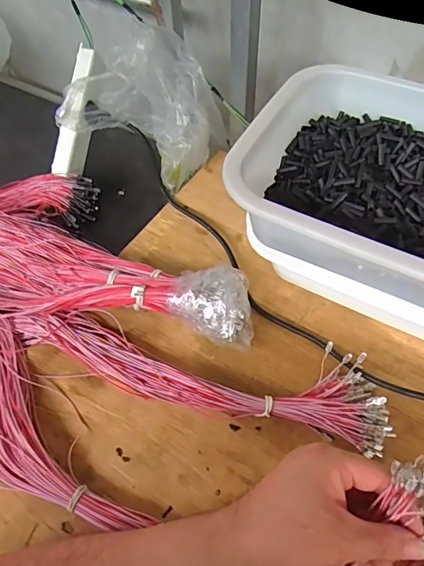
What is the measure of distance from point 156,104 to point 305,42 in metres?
0.20

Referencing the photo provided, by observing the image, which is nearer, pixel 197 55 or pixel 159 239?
pixel 159 239

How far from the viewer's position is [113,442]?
410 mm

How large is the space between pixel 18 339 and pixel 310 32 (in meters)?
0.50

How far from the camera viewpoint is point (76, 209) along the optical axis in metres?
0.62

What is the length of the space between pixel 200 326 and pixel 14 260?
29.4 cm

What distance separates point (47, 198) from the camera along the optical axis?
0.64 metres

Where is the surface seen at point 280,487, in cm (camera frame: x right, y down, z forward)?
(4.8, 14.3, 30.4)

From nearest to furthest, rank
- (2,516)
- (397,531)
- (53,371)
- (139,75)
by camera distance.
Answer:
1. (397,531)
2. (2,516)
3. (53,371)
4. (139,75)

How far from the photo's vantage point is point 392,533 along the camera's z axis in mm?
294

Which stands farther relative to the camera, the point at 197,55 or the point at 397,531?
the point at 197,55

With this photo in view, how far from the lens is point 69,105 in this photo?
612 millimetres

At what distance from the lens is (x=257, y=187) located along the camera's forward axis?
41.2 cm

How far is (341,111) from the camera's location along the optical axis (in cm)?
47.5

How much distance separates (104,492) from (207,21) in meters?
0.61

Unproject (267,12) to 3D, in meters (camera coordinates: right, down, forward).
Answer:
(0.071, -0.345, 0.554)

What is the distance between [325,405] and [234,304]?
0.413 feet

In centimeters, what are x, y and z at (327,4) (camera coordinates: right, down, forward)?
(13.3, -32.0, 49.9)

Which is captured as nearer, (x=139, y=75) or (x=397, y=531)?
(x=397, y=531)

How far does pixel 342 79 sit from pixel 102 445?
0.44 meters

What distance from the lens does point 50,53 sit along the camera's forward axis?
867 millimetres

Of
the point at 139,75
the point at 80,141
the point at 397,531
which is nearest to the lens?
the point at 397,531

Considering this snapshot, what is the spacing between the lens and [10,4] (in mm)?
776
